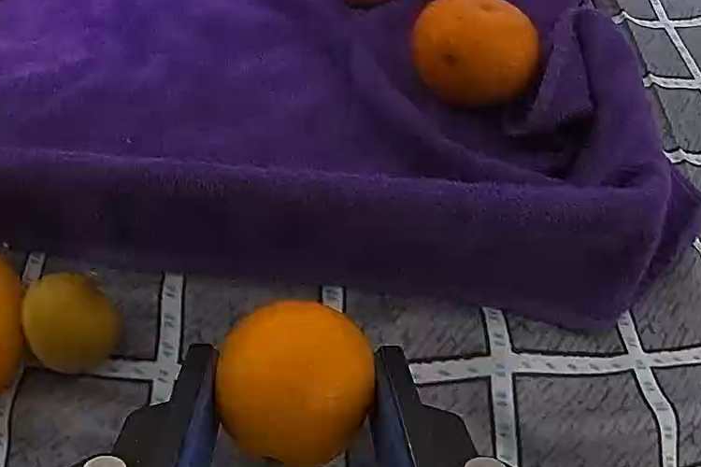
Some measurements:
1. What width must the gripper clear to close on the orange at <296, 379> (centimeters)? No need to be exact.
About 3 centimeters.
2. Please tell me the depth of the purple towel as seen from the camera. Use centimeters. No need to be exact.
It's about 18 centimeters away.
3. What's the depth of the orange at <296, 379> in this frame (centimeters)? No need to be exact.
Maybe 10 centimeters.
